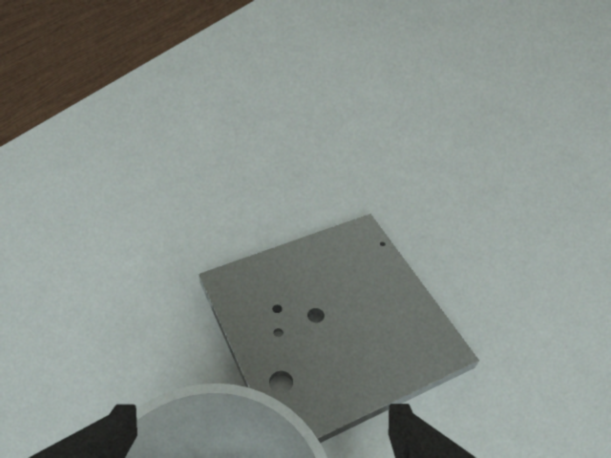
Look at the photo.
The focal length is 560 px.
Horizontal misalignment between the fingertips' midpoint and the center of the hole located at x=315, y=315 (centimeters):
14.9
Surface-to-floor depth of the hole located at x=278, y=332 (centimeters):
0.4
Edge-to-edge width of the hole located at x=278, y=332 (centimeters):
0.7
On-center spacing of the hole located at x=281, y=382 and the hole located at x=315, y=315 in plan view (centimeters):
5.4
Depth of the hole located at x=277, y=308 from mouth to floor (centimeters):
0.9
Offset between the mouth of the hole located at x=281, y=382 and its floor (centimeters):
0.6
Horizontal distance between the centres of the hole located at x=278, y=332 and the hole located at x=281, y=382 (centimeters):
3.5
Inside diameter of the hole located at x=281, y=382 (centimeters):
1.5
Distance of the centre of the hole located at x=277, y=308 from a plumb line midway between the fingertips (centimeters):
15.1
